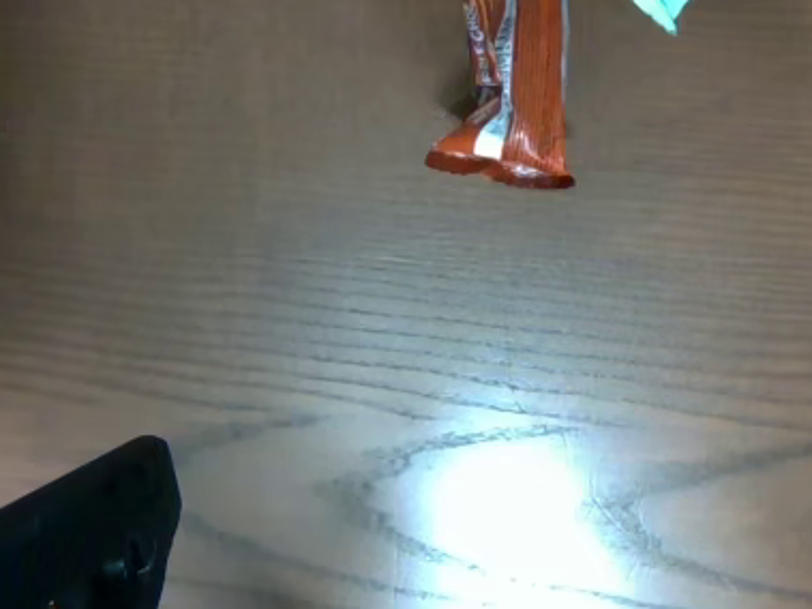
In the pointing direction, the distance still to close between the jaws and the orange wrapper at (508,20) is 6.4 inches.
